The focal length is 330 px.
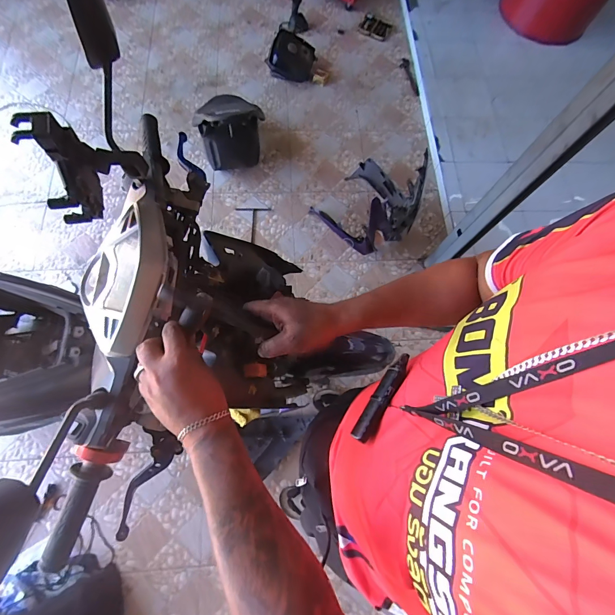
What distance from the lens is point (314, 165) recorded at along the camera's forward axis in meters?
1.819

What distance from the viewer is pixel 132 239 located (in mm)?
434

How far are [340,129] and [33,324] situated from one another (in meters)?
1.757

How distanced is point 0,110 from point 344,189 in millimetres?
1991

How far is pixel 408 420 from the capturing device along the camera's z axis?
1.112ft

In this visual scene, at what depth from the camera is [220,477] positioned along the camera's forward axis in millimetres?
329

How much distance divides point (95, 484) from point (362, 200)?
1637mm

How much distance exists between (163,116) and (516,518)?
235.7 cm

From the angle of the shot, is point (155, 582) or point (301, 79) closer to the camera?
point (155, 582)

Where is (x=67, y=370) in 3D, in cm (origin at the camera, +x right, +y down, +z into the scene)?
(-56.2, 14.7, 76.7)

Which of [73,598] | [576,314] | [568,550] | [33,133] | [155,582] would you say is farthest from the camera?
[155,582]

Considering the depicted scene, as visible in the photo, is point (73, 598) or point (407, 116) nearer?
point (73, 598)

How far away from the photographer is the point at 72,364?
76.8cm

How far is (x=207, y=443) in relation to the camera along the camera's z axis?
1.127ft

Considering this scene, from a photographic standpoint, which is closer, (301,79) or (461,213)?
(461,213)

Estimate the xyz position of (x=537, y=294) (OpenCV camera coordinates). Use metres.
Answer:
(0.184, -0.011, 0.263)

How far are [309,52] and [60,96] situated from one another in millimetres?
1483

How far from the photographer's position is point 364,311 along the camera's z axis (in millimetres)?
415

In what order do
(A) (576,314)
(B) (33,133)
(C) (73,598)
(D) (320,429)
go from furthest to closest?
(C) (73,598)
(D) (320,429)
(B) (33,133)
(A) (576,314)

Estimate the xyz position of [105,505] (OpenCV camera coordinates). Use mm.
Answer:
(-765, 750, 1237)

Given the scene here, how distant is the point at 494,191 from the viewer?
3.435 ft

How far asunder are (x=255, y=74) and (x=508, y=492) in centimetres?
250.6

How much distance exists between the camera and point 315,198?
1.745m
